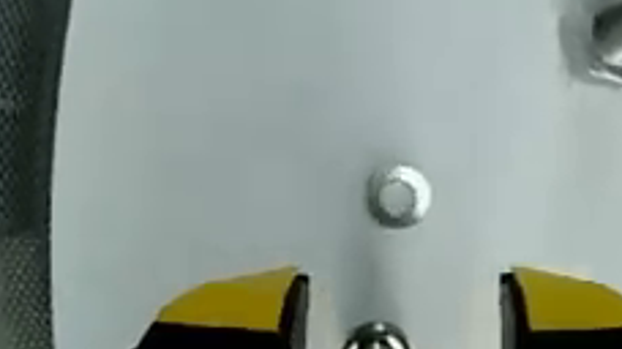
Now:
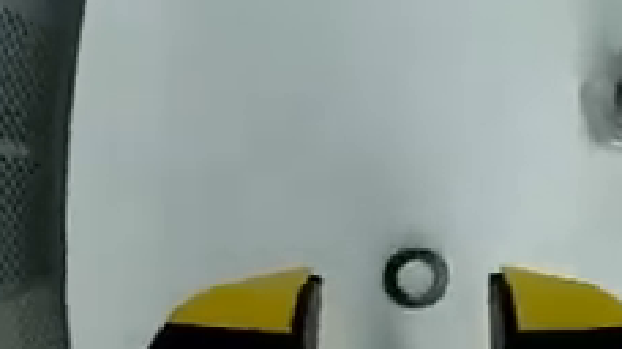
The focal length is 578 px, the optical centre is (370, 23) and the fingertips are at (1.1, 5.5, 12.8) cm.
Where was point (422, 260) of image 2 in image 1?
[403, 178]
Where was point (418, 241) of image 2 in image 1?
[399, 158]
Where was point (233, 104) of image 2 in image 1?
[224, 39]
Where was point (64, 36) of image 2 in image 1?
out of view
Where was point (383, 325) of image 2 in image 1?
[364, 245]
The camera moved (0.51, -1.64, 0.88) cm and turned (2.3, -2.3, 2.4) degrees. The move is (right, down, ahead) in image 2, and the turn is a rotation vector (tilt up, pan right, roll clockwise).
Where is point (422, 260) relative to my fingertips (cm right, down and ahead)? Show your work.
Match in image 1: (403, 178)
Lens distortion: too large to triangulate
Depth ≈ 16.4 cm
Right of the camera ≈ 1.6 cm
Down from the camera ≈ 7.2 cm
From the fingertips = (right, down, depth) − fingertips = (1.6, 7.2, 16.4) − (1.1, 5.5, 12.8) = (0.5, 1.7, 3.6) cm
Between the fingers? no
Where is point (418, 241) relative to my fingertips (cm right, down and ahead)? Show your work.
Match in image 1: (399, 158)
Lens distortion: too large to triangulate
Depth ≈ 16.6 cm
Right of the camera ≈ 1.5 cm
Down from the camera ≈ 6.6 cm
From the fingertips = (right, down, depth) − fingertips = (1.5, 6.6, 16.6) − (1.1, 5.5, 12.8) = (0.4, 1.1, 3.8) cm
Between the fingers? no
